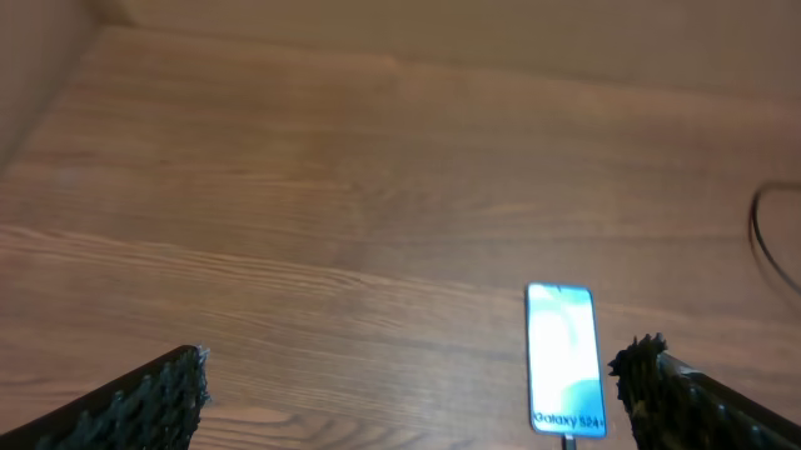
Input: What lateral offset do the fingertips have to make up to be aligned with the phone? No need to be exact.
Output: Right: 18 cm
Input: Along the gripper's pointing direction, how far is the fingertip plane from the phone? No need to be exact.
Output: Around 24 cm
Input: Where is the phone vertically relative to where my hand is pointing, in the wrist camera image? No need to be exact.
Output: Down: 27 cm
